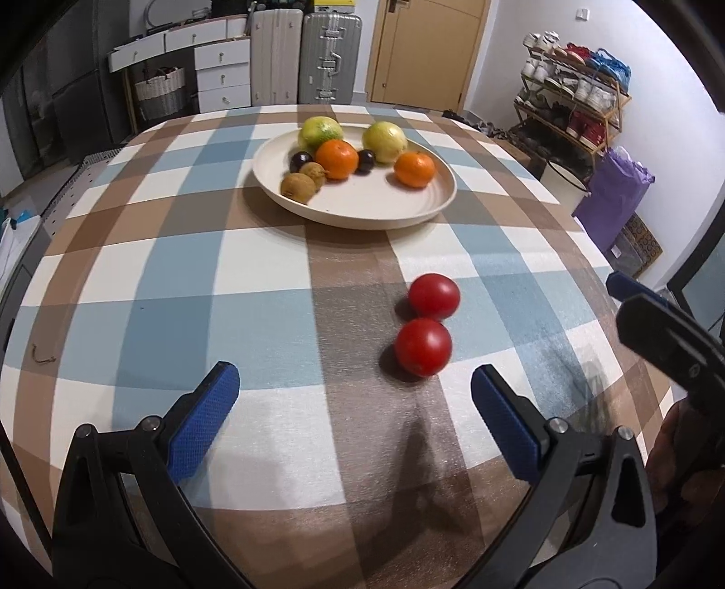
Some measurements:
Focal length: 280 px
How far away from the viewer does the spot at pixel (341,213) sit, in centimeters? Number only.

23.9

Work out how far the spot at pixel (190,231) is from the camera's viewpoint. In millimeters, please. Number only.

207

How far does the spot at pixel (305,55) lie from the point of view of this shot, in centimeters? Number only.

143.9

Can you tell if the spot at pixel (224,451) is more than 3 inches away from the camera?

yes

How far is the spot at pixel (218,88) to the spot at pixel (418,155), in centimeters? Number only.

208.6

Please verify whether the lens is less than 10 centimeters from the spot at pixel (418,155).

no

